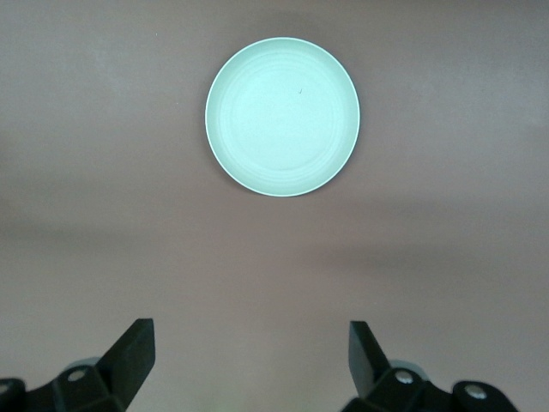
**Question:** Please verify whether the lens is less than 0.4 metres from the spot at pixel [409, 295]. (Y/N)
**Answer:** N.

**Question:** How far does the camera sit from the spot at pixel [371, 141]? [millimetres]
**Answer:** 516 millimetres.

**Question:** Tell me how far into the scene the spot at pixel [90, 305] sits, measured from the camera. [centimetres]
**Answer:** 57.8 centimetres.

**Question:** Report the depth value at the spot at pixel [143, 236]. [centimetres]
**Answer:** 54.9 centimetres.

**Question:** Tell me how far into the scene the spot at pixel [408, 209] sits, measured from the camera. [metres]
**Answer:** 0.543 metres.

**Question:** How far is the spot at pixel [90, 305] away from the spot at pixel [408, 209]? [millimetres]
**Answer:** 570 millimetres.

